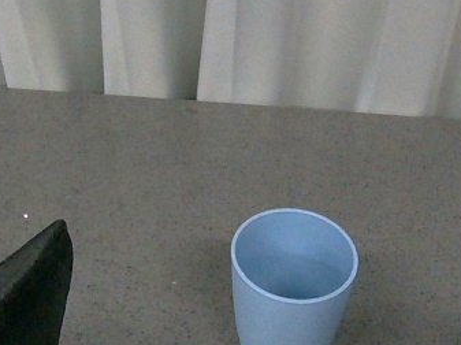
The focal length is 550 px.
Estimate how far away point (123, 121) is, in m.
0.653
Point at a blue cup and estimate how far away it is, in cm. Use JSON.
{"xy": [293, 258], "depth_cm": 38.4}
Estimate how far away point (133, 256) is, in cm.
46.0
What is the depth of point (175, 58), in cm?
67.7
